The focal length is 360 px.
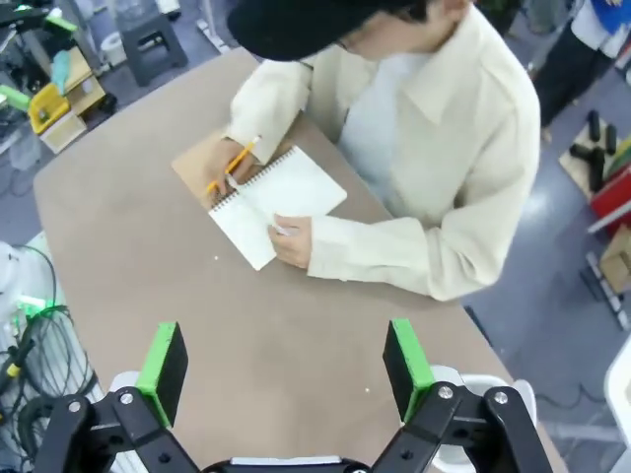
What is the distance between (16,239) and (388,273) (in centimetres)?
195.7

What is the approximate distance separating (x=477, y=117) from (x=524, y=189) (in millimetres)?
121

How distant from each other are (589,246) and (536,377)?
0.806 m

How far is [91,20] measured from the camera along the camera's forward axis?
193.2 centimetres

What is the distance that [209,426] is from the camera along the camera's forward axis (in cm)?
50.1

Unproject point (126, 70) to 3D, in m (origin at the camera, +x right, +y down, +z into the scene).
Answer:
(-1.193, -1.097, 1.849)

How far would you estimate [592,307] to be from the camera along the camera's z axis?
57.98 inches

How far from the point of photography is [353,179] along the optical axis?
641 mm

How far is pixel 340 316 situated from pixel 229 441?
0.894 feet

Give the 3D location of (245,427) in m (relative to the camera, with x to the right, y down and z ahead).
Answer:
(-0.111, 0.286, 0.503)

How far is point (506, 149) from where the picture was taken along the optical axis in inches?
15.84

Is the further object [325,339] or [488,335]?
[488,335]

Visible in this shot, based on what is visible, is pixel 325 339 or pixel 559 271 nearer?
pixel 325 339

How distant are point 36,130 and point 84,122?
303mm

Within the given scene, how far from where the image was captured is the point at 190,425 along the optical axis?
499mm

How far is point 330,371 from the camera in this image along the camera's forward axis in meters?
0.536

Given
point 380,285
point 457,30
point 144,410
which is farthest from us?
point 380,285

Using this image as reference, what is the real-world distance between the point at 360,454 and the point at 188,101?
75.7 cm

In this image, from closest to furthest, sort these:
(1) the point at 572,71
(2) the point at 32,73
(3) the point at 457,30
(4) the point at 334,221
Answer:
(3) the point at 457,30 → (4) the point at 334,221 → (1) the point at 572,71 → (2) the point at 32,73

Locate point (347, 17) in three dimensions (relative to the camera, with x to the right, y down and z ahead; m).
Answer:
(0.024, -0.170, 0.230)

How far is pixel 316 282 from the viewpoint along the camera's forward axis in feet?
1.907

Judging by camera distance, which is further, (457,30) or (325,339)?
(325,339)

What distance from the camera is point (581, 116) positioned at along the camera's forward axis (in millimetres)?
1877
